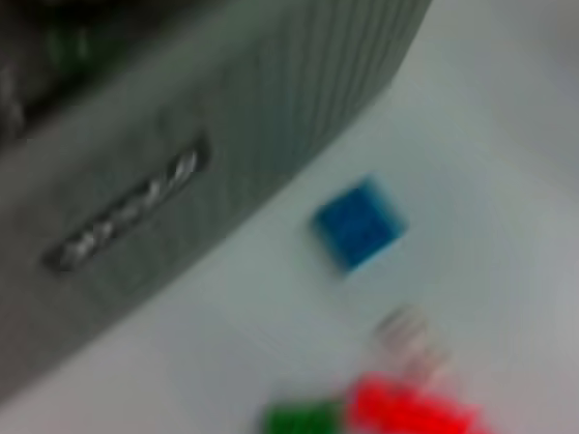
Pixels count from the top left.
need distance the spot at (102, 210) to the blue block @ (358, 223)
140mm.
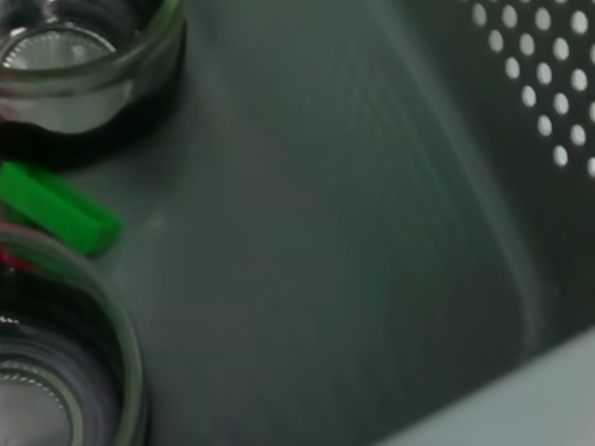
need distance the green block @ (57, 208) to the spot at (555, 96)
138mm.
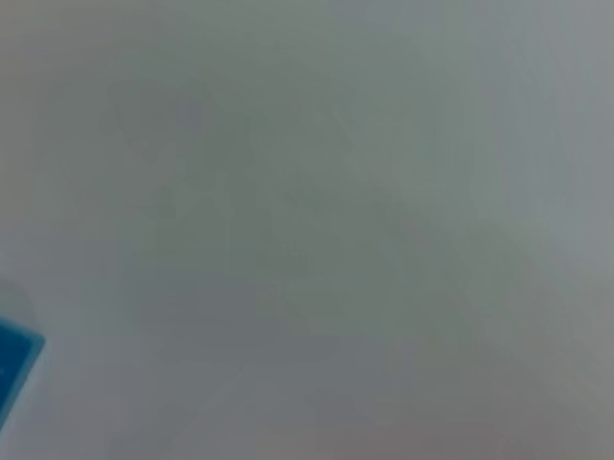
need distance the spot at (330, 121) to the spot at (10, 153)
56mm.
